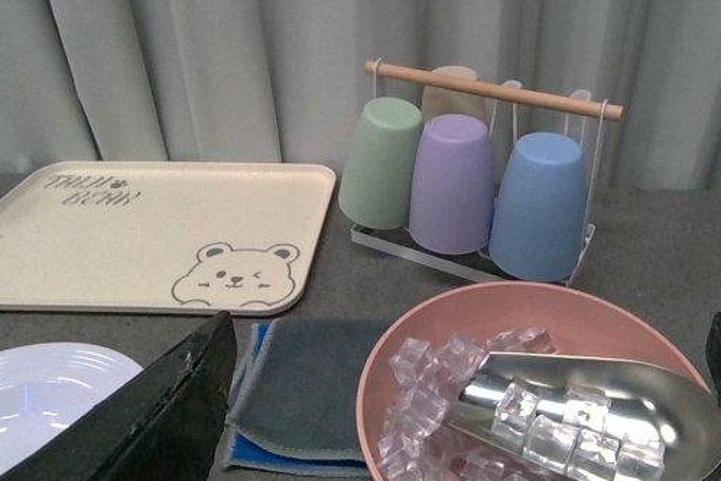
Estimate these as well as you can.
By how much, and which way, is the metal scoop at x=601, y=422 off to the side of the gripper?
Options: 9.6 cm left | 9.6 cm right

9.6 cm right

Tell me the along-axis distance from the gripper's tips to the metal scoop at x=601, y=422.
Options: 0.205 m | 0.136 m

0.136 m

